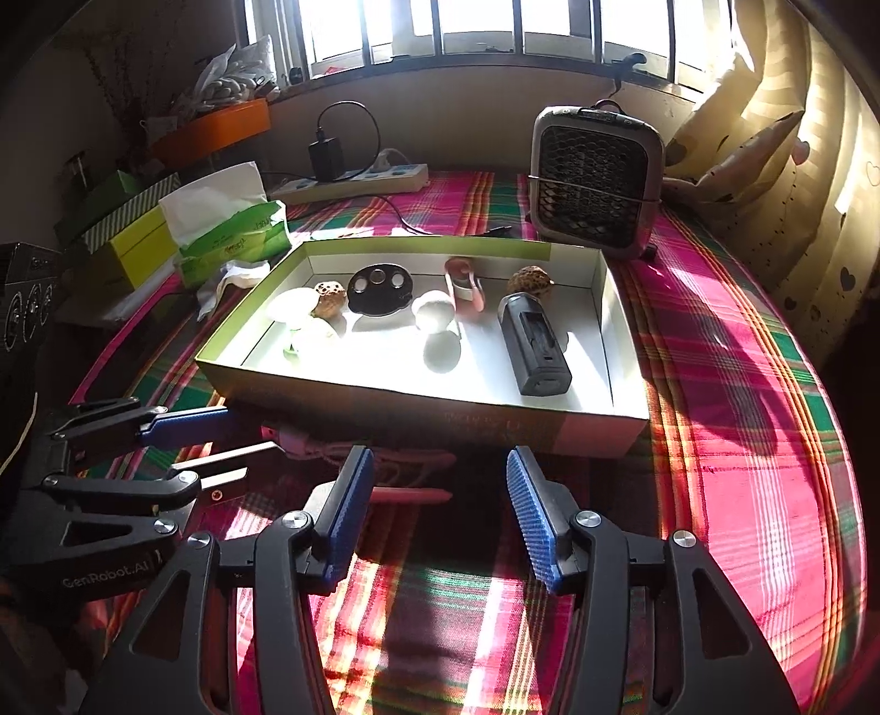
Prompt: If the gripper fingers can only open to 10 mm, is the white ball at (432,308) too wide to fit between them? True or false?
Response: True.

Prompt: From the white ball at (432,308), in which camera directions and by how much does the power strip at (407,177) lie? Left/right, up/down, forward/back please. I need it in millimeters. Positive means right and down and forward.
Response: (-37, -227, 209)

